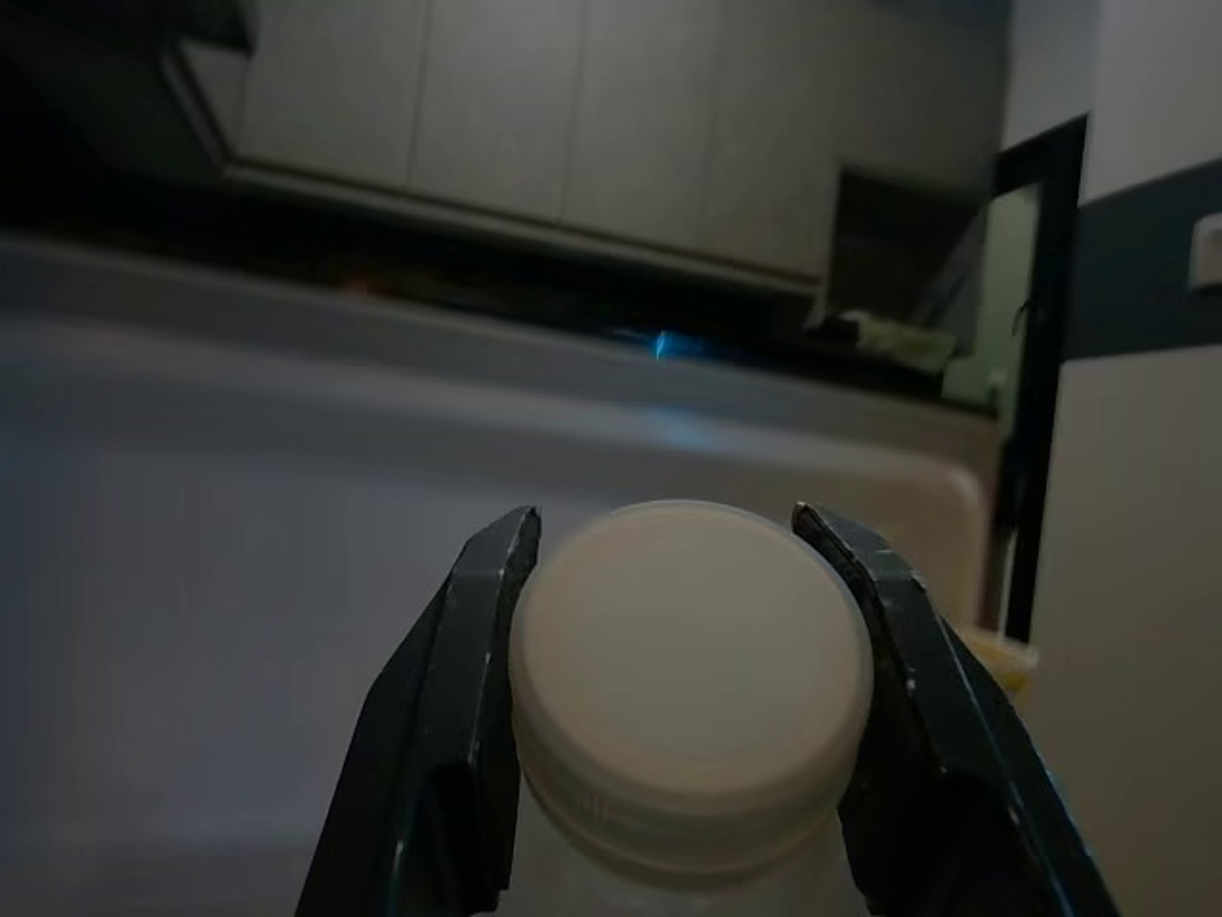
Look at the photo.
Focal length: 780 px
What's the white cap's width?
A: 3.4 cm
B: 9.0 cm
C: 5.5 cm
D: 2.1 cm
A
